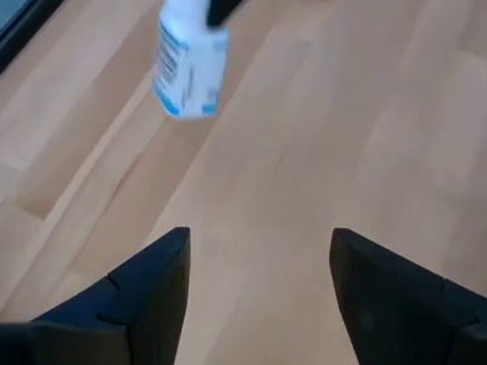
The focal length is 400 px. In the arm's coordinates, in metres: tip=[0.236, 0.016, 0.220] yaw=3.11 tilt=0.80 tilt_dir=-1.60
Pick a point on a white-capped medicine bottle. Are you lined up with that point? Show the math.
White-capped medicine bottle: pixel (191, 43)
Spot straight below the gripper: (241, 333)
Gap right in the image ≈ -0.031 m
Gap up in the image ≈ 0.157 m
Image right, in the arm's axes = (cos(yaw), sin(yaw)) = (cos(3.11), sin(3.11)) = (-1.000, 0.032)
Image up, in the arm's axes = (-sin(yaw), cos(yaw)) = (-0.032, -1.000)
Move = gap right * image right + gap up * image up = -0.031 * (-1.000, 0.032) + 0.157 * (-0.032, -1.000) = (0.026, -0.158) m
Goal = tip + move = (0.236, 0.016) + (0.026, -0.158) = (0.262, -0.142) m
Length of the move = sqrt(0.026^2 + (-0.158)^2) = 0.160 m
Lined up (within 0.02 m)? 0.160 >= 0.02, so no
